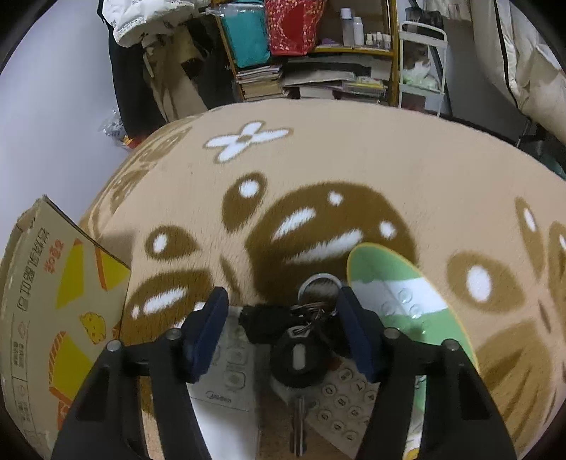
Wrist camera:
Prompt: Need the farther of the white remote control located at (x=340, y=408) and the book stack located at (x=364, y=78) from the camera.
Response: As for the white remote control located at (x=340, y=408) and the book stack located at (x=364, y=78), the farther away is the book stack.

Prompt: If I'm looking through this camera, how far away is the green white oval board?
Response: Along the camera's viewing axis, the green white oval board is 118 mm out.

